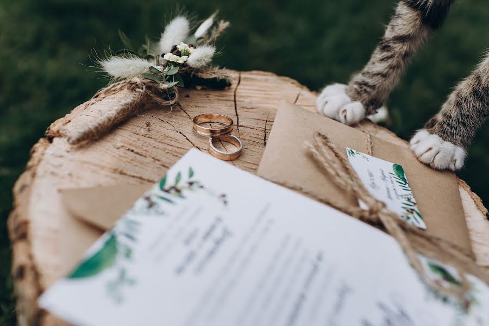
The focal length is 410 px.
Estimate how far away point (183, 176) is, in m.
0.176
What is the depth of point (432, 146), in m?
0.221
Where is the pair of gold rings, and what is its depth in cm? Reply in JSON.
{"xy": [218, 134], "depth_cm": 21.0}
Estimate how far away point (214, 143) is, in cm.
21.5
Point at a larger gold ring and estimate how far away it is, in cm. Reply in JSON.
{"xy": [212, 129], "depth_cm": 20.6}
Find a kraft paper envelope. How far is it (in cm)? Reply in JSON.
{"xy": [313, 181], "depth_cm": 18.6}
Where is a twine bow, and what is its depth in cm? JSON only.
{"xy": [377, 210], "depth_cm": 17.0}
